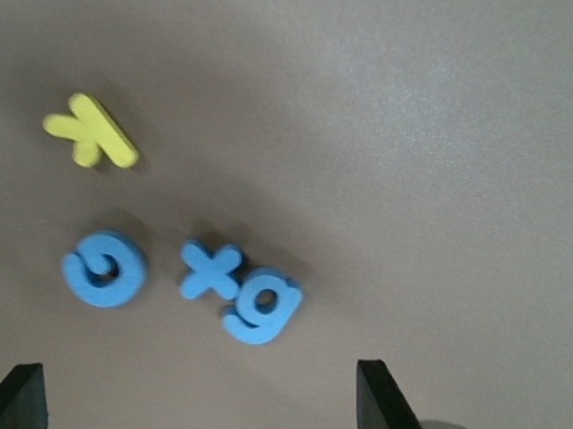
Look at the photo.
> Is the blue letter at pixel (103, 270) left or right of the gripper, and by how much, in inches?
left 1.7 in
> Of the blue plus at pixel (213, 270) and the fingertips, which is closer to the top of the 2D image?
the blue plus at pixel (213, 270)
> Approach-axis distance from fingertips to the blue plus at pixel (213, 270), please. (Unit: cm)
5.7 cm
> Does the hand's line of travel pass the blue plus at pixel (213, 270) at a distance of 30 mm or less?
yep
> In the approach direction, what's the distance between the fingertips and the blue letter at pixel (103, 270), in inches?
2.4 in
